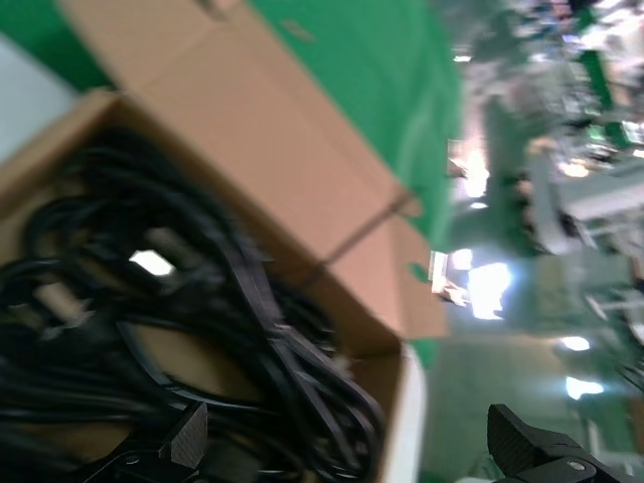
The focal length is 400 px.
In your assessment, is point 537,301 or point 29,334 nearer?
point 29,334

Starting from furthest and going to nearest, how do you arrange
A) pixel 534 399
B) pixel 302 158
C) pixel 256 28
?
pixel 534 399
pixel 256 28
pixel 302 158

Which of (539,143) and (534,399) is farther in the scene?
(539,143)

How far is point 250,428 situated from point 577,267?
13.325ft

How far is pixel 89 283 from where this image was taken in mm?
186

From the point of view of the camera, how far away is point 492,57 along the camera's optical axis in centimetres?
383.4

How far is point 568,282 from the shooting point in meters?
3.42

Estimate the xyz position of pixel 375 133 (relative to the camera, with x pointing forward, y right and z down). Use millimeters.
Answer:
(451, 59, -127)

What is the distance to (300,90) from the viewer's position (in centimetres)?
36.4

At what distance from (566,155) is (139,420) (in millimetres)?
4737

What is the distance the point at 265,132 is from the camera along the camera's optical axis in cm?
27.6

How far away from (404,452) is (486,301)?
2.27 meters

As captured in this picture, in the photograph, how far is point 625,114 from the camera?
3865 millimetres

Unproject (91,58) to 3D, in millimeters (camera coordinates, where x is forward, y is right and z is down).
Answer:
(232, -139, -110)

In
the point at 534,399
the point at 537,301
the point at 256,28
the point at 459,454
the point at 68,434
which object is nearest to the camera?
the point at 68,434

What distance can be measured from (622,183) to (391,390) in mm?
3026

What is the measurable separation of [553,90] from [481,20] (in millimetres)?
1908

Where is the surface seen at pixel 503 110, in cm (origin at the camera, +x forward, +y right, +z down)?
(366.3, 167.8, -125.3)

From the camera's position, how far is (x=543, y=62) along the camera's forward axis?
5194mm

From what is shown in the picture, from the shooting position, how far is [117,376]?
18.3 centimetres

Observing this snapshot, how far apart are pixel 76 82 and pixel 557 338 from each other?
11.652ft

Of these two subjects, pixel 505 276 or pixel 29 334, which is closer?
pixel 29 334

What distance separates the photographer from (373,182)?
16.18 inches
